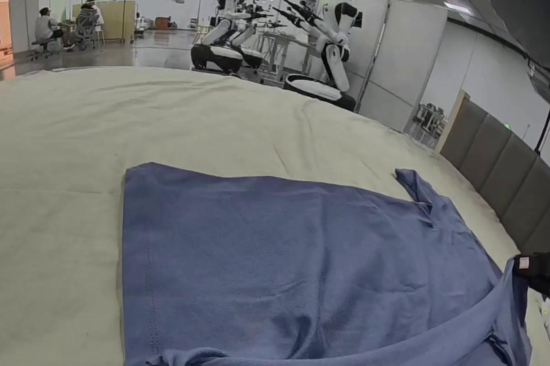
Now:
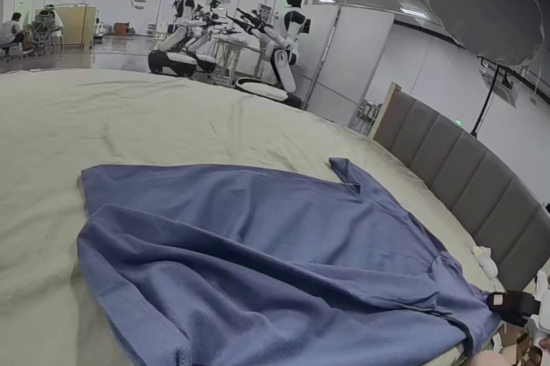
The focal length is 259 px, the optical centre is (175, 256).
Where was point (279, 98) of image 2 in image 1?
[332, 98]
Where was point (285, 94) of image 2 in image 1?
[338, 93]
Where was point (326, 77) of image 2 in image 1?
[379, 76]
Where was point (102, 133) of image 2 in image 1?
[112, 179]
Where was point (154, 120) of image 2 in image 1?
[196, 149]
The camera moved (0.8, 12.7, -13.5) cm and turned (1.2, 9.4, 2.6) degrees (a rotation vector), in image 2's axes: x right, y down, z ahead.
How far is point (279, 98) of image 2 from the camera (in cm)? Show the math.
In image 1: (332, 98)
Lens distortion: too large to triangulate
Depth by eye ≈ 219.9 cm
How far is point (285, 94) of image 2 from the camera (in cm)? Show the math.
In image 1: (338, 93)
Lens distortion: too large to triangulate
Depth by eye ≈ 221.9 cm
